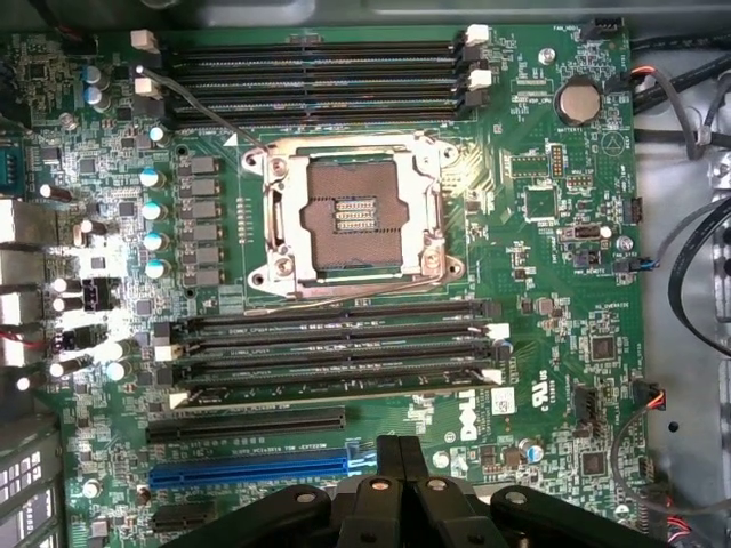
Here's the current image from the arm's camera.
sensor-to-point at (669, 109) distance: 0.24 metres.
the socket at (348, 218) camera range: 0.22 metres.
the point at (584, 339) depth from viewpoint: 0.23 metres.
distance from camera to the point at (517, 138): 0.22 metres.
viewer distance to the point at (672, 407): 0.24 metres.
